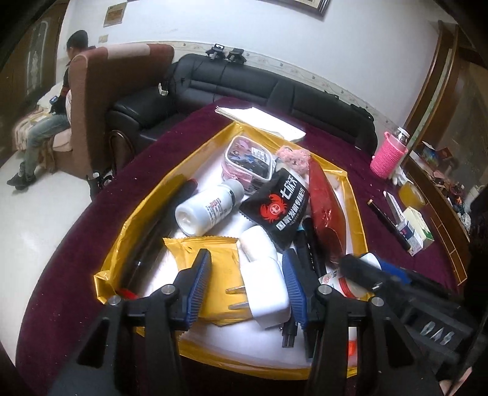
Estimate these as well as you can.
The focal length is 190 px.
Q1. In a mirror-image copy of this picture, where would the white bottle seen at (207, 210) be relative to the red packet seen at (326, 210): right or left?
A1. right

Q2. If a photographer sorted just the white plug adapter and the black crab packet seen at (277, 207) into near and far layers, would the black crab packet seen at (277, 207) go in the background or the foreground?
A2. the background

Q3. For which would a laser rangefinder at the camera measure a shorter light flight time: the white plug adapter or the black crab packet seen at (277, 207)?
A3. the white plug adapter

Q4. In standard image coordinates, where y grows downward, which of the red packet seen at (326, 210) or the white plug adapter has the smaller y value?
A4. the red packet

Q5. To avoid crossing, the arm entering from the image's left edge should take which object, the yellow packet seen at (224, 274) or the red packet seen at (326, 210)?
A5. the yellow packet

Q6. Suppose the pink cup and the white plug adapter switched positions. On which side of the white plug adapter would the pink cup then be, left or right?
A6. left

